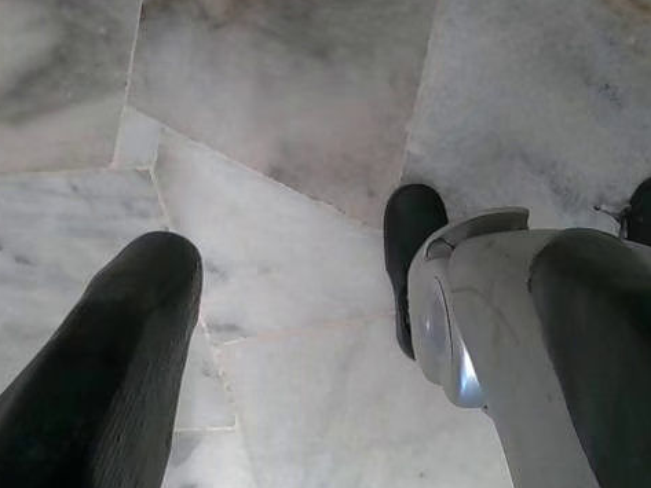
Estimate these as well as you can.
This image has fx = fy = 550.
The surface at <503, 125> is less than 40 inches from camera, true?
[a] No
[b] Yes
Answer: b
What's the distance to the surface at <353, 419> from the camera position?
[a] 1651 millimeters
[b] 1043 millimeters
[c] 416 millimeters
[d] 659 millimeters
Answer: d
